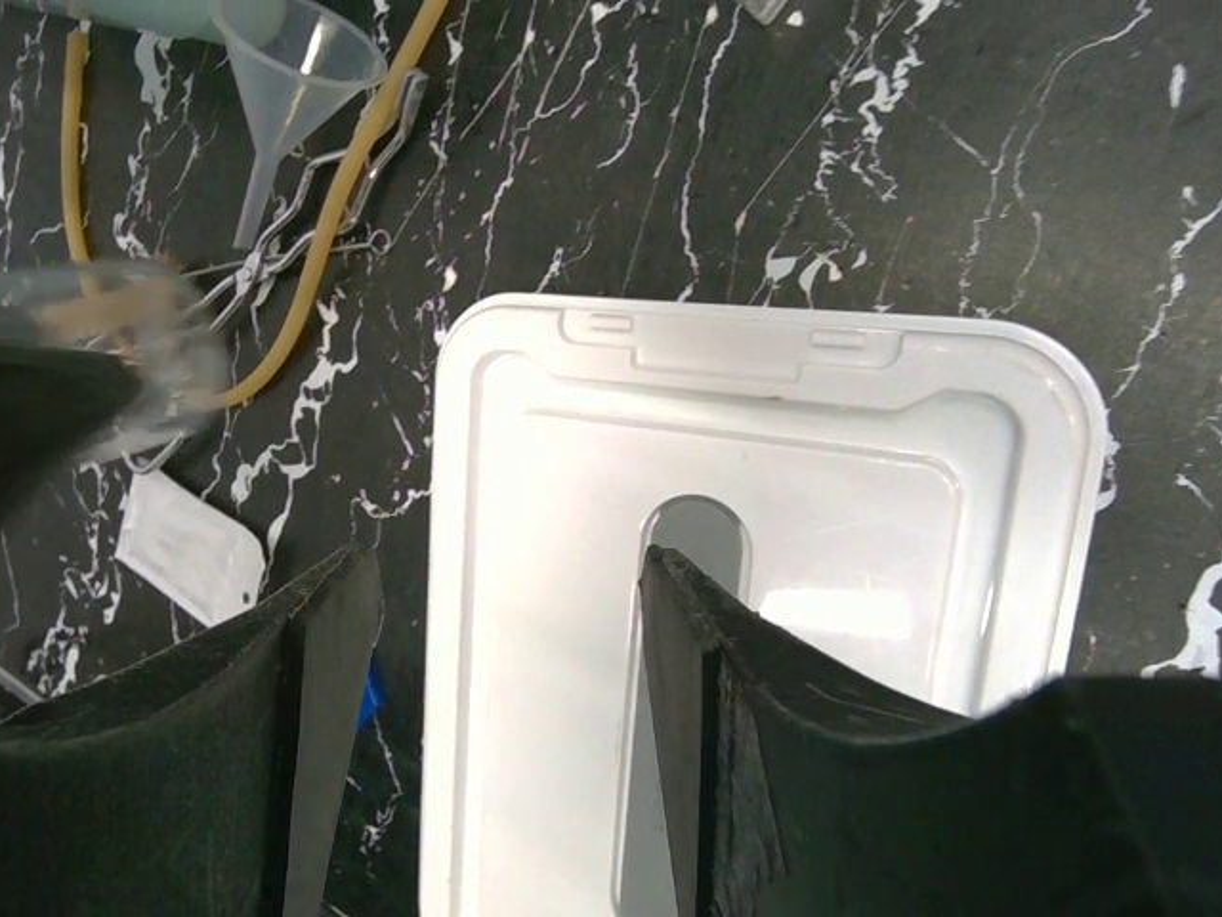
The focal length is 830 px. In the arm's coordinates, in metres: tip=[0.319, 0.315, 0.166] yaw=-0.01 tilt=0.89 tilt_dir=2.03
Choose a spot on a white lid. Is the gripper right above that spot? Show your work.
White lid: pixel (892, 438)
Spot straight below the gripper: (719, 480)
Offset right in the image ≈ 0.051 m
Offset up in the image ≈ 0.016 m
Image right, in the arm's axes = (cos(yaw), sin(yaw)) = (cos(-0.01), sin(-0.01)) = (1.000, -0.010)
Image up, in the arm's axes = (-sin(yaw), cos(yaw)) = (0.010, 1.000)
Move = offset right × image right + offset up × image up = 0.051 × (1.000, -0.010) + 0.016 × (0.010, 1.000) = (0.051, 0.015) m
New position = tip + move = (0.319, 0.315) + (0.051, 0.015) = (0.370, 0.330) m
Distance to move = √(0.051² + 0.015²) = 0.053 m
Lined up (within 0.02 m)? 0.053 ≥ 0.02, so no
